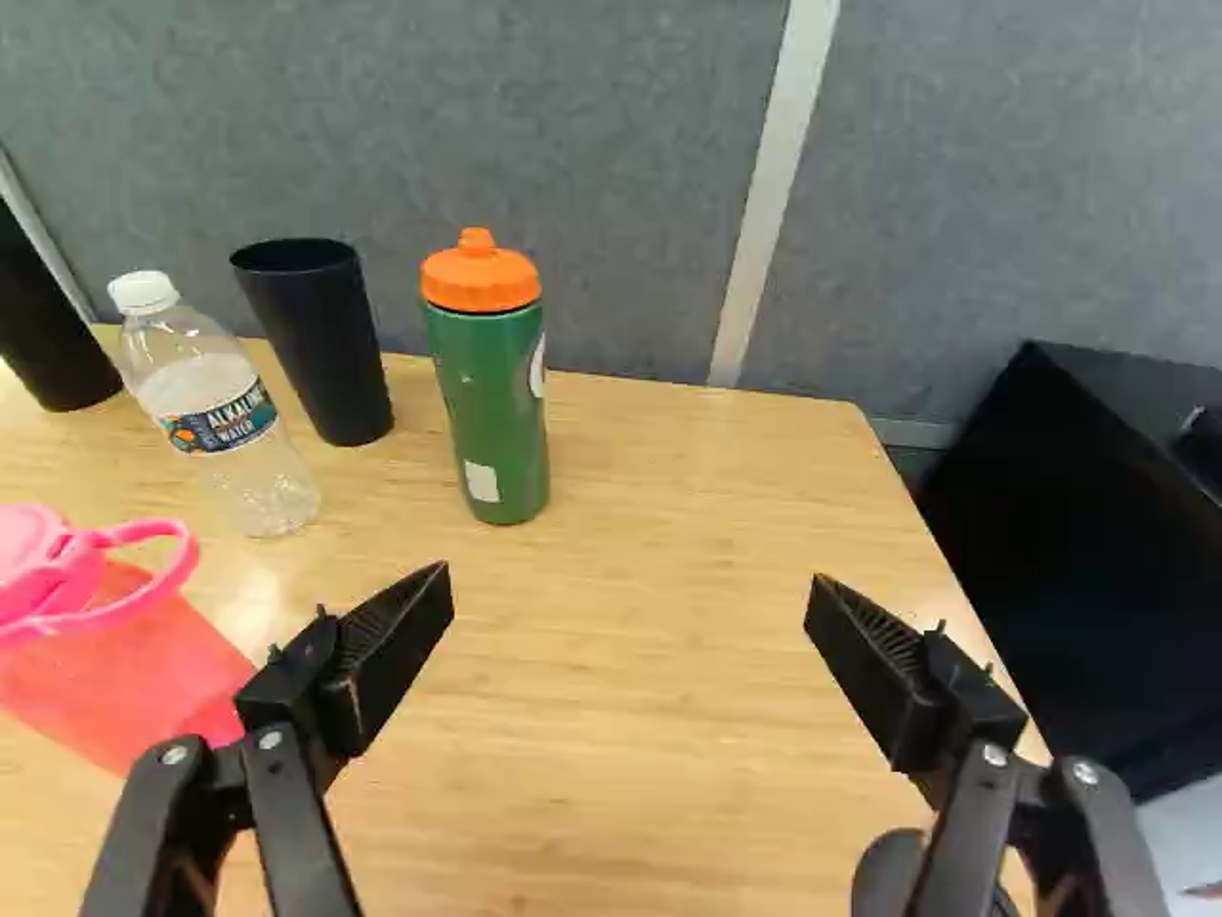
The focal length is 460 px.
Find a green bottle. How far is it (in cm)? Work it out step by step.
Position in the image: (489, 411)
Opposite edges: (475, 227), (502, 524)
Apparent size = sqrt((502 - 475)^2 + (524 - 227)^2) = 298 px
Real size ≈ 21.5 cm
Depth = focal length * real size / apparent size = 460 * 21.5 / 298 = 33.2 cm
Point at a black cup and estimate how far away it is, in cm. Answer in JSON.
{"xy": [321, 346], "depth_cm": 36.9}
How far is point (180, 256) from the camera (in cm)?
53.4
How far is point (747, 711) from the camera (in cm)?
29.1
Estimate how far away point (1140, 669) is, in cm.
37.0
